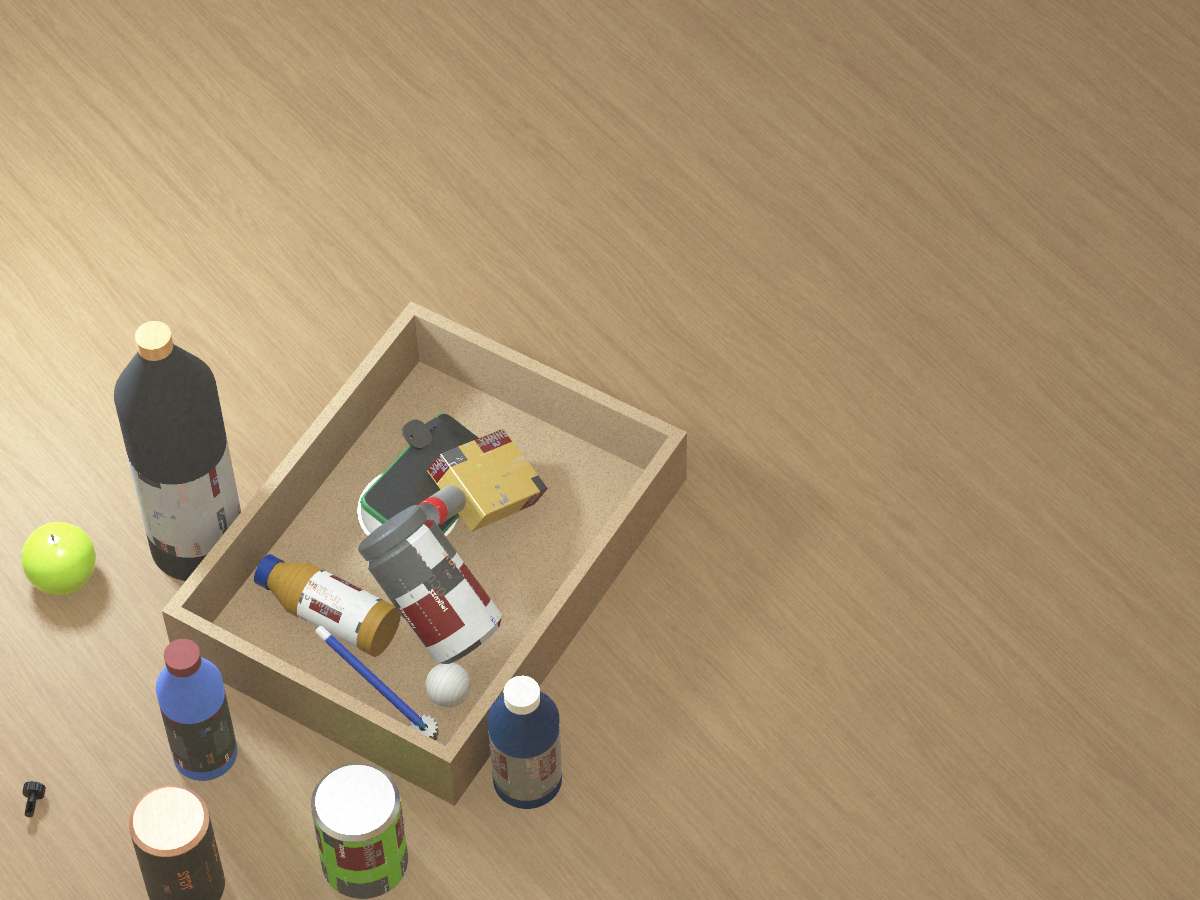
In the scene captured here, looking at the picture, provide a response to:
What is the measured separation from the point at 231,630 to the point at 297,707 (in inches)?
4.72

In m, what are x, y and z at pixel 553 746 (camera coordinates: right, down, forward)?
(-0.039, 0.250, 2.589)

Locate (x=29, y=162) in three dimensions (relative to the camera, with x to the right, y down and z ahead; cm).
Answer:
(-57.5, -29.0, 308.7)

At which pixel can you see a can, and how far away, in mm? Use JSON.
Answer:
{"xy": [176, 845], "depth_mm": 2498}

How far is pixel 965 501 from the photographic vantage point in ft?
9.289

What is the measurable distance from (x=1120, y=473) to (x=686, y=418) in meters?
0.408

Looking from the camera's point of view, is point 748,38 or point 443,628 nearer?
point 443,628

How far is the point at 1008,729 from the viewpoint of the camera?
2.690m

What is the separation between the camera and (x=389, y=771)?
8.774ft

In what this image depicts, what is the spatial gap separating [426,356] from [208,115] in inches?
15.71

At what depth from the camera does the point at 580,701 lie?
8.900ft

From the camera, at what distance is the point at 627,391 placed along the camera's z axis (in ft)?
9.547

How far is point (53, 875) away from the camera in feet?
8.596

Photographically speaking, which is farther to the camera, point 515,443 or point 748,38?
point 748,38

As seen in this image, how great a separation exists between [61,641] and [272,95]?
0.672m

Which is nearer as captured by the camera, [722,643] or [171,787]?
[171,787]

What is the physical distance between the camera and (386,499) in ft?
9.017

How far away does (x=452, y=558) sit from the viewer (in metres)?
2.666

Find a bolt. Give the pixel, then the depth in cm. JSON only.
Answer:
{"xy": [32, 795], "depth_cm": 265.0}
